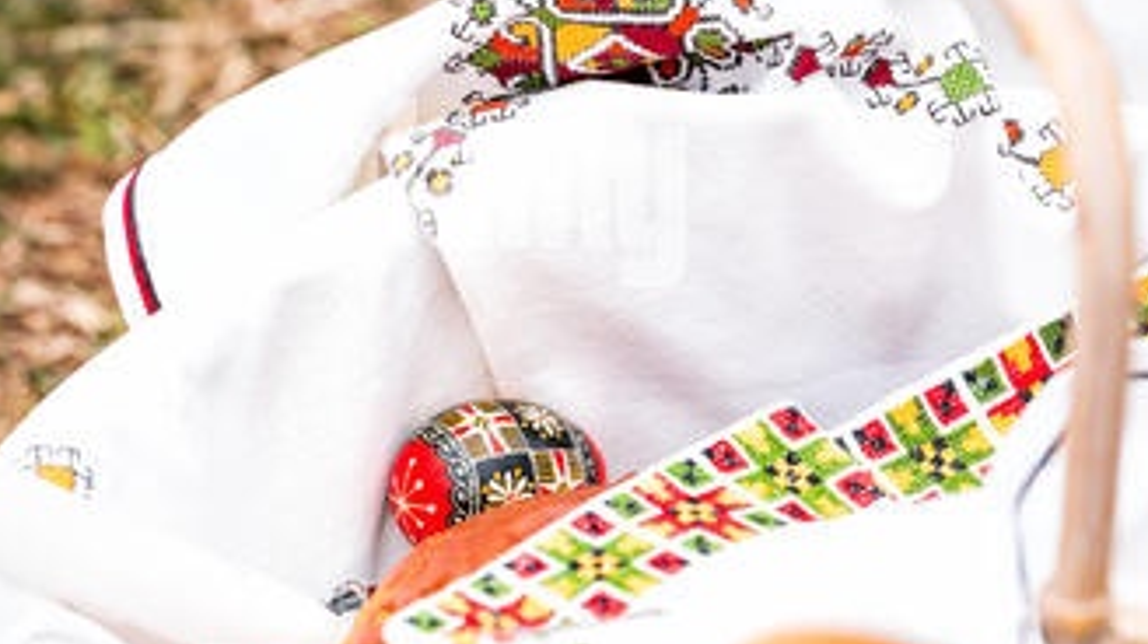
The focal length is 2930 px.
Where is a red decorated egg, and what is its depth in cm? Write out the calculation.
Position in the image: (484, 463)
Edge pixels: (390, 488), (589, 439)
Apparent size = √((589 - 390)² + (488 - 439)²) = 205 px
Physical size ≈ 5.5 cm
Depth = focal length × physical size / apparent size = 2930 × 5.5 / 205 = 78.6 cm
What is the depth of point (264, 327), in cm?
75.5
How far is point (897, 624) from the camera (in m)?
0.629
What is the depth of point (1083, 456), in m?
0.600
